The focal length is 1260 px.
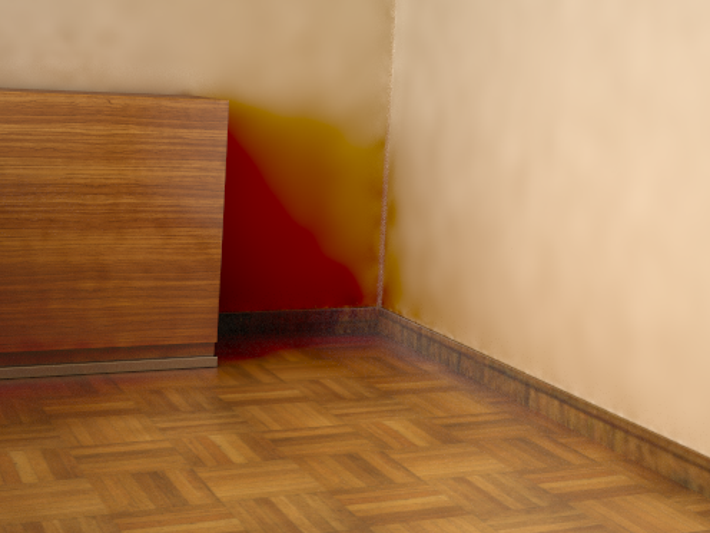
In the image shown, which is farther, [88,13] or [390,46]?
[390,46]

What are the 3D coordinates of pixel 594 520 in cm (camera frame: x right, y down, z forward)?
(56, 58, 302)

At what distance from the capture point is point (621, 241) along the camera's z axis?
3.52 meters

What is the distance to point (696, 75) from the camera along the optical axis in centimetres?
318

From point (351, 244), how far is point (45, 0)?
1472 mm

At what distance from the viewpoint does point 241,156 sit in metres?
4.74

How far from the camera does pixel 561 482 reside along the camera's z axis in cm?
329

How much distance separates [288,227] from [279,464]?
1637 mm

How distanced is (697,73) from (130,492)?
68.1 inches

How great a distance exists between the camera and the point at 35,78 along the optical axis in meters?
4.41

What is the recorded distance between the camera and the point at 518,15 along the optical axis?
4002 mm

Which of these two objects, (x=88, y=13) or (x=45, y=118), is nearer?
(x=45, y=118)

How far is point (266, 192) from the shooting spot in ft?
15.7

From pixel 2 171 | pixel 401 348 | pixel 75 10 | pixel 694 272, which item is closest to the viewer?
pixel 694 272

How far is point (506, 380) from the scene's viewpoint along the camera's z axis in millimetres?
4136

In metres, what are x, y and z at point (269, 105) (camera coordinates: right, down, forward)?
(-0.32, -0.60, 4.75)

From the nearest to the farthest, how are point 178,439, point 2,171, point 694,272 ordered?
point 694,272 → point 178,439 → point 2,171

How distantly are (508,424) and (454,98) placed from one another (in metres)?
1.23

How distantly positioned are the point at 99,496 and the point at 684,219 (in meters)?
1.59

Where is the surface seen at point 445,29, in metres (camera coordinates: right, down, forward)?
(0.33, -0.85, 4.48)

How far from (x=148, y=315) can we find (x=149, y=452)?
891 mm

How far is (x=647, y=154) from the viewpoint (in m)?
3.39

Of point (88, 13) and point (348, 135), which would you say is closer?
point (88, 13)
